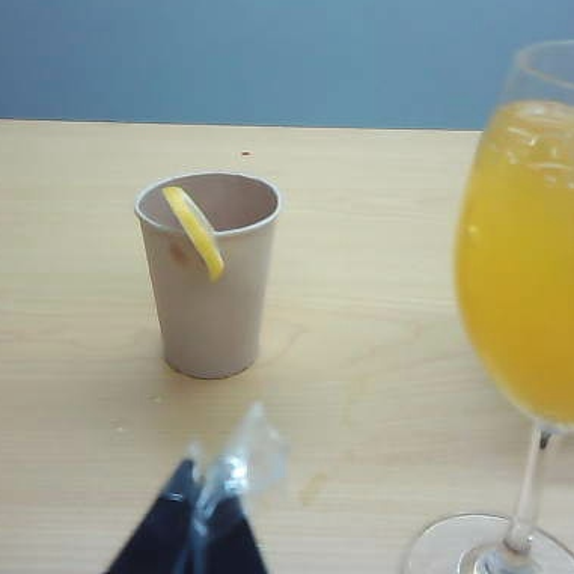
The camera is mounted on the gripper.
The lemon slice seen at (196, 228) lies ahead of the gripper tips, along the gripper axis, by 7.3 in.
Laterally, the lemon slice seen at (196, 228) lies away from the gripper tips by 0.9 in to the left.
